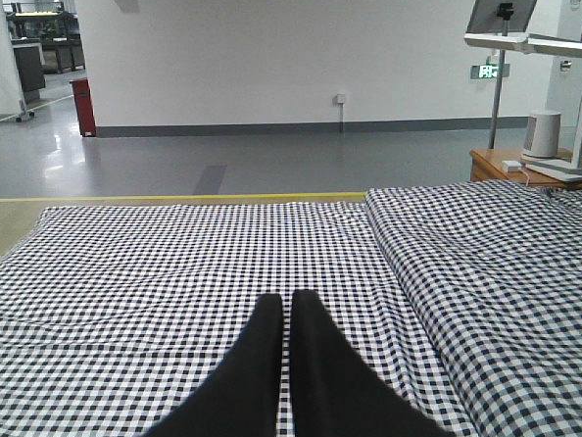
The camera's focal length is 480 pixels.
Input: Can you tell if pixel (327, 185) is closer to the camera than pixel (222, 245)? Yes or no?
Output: No.
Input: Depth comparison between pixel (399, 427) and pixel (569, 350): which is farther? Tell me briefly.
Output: Comparing pixel (399, 427) with pixel (569, 350), the object at greater depth is pixel (569, 350).
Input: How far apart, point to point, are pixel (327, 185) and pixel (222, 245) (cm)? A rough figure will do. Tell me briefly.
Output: Going straight from pixel (327, 185) to pixel (222, 245) covers 204 cm.
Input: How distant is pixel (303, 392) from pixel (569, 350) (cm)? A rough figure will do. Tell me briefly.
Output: The vector from pixel (569, 350) to pixel (303, 392) has a length of 76 cm.
